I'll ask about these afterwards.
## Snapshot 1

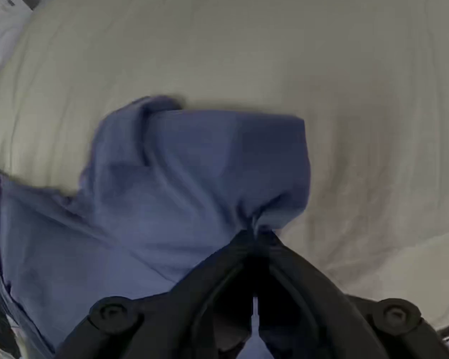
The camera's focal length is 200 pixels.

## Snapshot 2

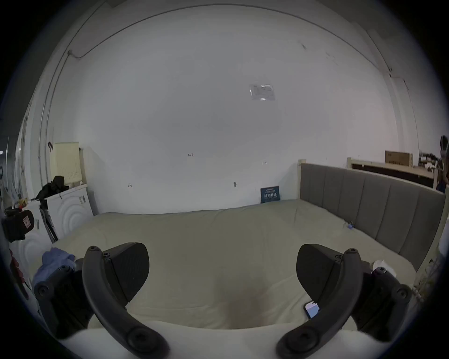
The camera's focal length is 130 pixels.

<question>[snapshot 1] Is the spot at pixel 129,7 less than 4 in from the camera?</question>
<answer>No</answer>
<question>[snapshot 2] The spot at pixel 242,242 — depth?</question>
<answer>23.2 in</answer>
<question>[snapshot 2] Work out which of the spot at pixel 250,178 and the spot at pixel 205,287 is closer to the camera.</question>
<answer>The spot at pixel 205,287</answer>
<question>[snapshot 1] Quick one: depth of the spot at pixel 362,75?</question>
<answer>5.1 in</answer>
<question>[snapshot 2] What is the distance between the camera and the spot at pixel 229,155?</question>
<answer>41.7 in</answer>
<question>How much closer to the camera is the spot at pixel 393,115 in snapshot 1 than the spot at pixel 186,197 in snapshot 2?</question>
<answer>38.2 in</answer>
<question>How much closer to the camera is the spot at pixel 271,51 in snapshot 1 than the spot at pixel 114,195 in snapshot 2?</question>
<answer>35.3 in</answer>
